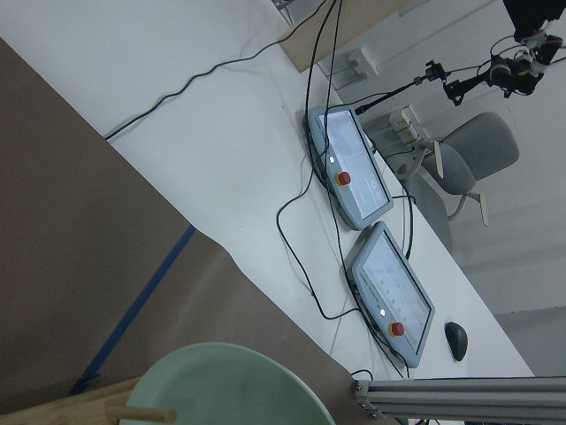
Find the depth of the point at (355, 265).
I'd say 34.9 in.

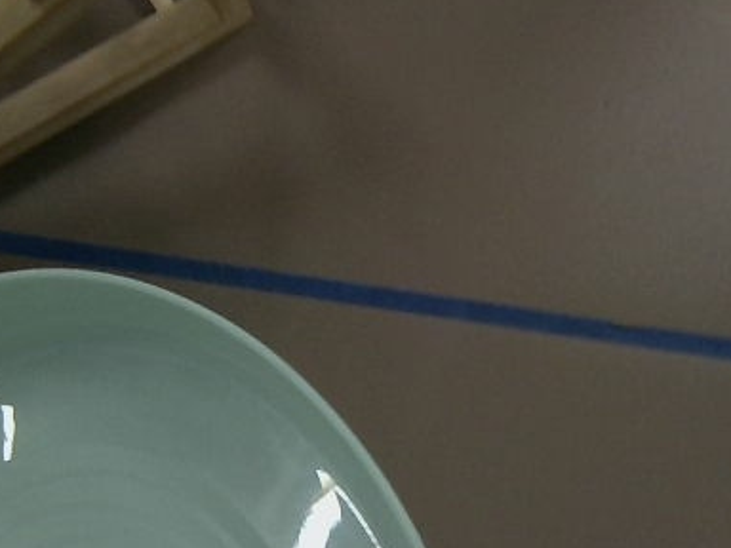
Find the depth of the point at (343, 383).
I'd say 15.2 in.

